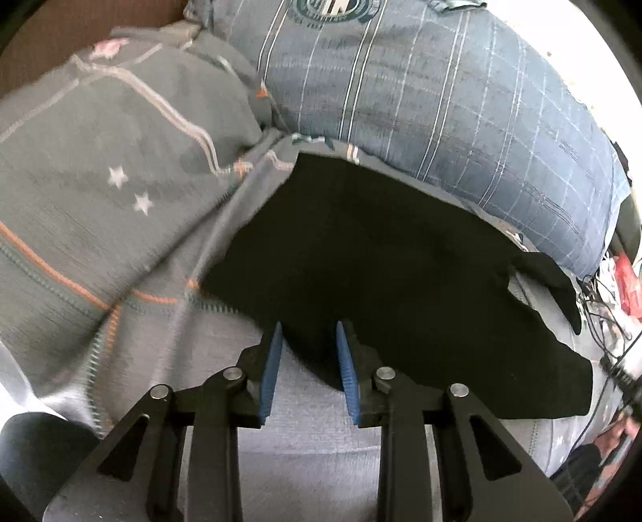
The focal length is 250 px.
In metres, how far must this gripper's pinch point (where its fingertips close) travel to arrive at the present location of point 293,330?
0.01

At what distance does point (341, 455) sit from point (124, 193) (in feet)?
0.74

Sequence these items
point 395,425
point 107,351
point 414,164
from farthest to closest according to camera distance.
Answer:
point 414,164 → point 107,351 → point 395,425

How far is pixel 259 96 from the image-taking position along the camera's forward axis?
314mm

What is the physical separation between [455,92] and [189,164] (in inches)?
16.88

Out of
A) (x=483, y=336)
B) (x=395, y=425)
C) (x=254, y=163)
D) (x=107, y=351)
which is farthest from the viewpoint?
(x=254, y=163)

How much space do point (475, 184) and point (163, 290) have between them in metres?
0.51

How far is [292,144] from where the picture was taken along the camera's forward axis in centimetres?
34.1

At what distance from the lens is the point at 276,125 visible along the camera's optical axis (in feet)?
1.24

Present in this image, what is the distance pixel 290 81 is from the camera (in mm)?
324

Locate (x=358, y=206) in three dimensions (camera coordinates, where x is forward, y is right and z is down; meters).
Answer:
(0.225, 0.046, -0.052)

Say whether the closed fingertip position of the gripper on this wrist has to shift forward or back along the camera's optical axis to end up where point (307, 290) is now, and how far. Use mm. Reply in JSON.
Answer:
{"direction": "forward", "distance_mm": 26}

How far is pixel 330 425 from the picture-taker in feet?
0.42

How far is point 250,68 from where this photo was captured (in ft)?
0.93

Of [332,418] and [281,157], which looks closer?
[332,418]

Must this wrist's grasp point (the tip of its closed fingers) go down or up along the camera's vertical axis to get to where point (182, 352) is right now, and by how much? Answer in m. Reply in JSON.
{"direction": "down", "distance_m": 0.020}

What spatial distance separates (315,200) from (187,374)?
178 millimetres

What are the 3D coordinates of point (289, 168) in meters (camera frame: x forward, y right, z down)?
(0.290, -0.025, -0.116)

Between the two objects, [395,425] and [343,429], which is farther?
[343,429]

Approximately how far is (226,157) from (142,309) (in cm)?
19.7

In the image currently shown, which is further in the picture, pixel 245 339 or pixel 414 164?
pixel 414 164

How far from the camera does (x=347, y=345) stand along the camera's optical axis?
0.10m

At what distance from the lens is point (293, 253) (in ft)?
0.58

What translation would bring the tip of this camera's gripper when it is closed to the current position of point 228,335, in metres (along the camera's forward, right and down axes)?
(0.018, -0.052, 0.012)

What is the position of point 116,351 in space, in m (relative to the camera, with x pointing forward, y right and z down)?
(0.113, -0.121, 0.055)

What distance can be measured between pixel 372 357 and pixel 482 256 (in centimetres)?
20.8

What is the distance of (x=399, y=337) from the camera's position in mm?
152
